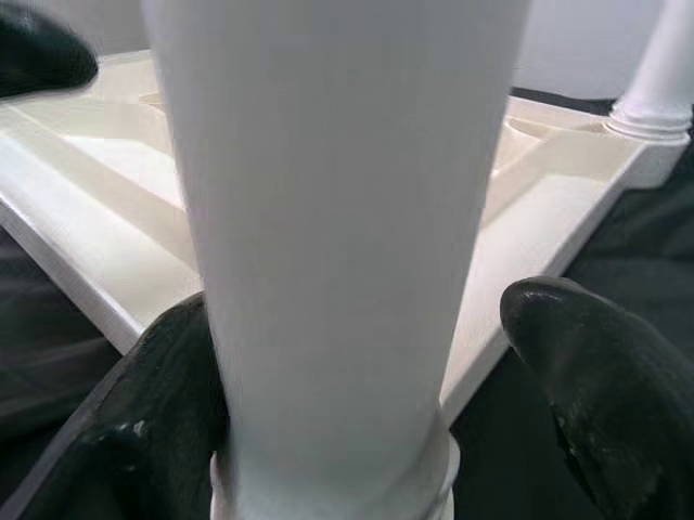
Q: For my depth test, please say which of the spot at pixel <73, 189> and the spot at pixel <628, 384> is the farther object.
A: the spot at pixel <73, 189> B: the spot at pixel <628, 384>
A: A: the spot at pixel <73, 189>
Q: Can you tell how far the spot at pixel <154, 398> is from the camera?
A: 1 in B: 5 in C: 2 in
A: C: 2 in
Q: ok so the spot at pixel <74, 269> and the spot at pixel <408, 359>, which one is further away from the camera in this shot
A: the spot at pixel <74, 269> B: the spot at pixel <408, 359>
A: A: the spot at pixel <74, 269>
